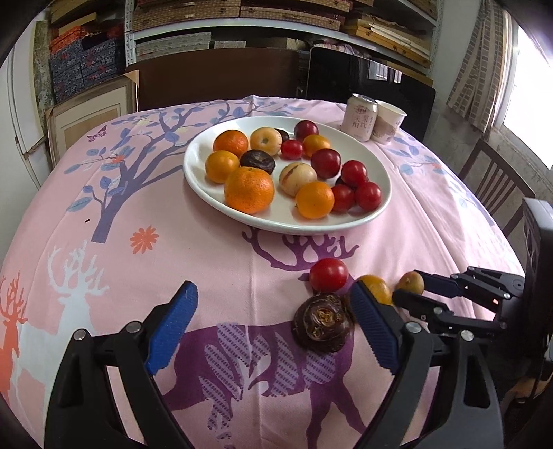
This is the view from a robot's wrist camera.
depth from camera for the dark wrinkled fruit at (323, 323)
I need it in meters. roughly 0.128 m
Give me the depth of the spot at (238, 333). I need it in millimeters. roughly 137 mm
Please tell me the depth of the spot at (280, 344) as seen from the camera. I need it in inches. roughly 5.3 in
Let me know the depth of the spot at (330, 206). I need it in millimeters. roughly 192 mm
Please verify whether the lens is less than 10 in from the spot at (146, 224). yes
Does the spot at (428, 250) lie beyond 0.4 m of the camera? no
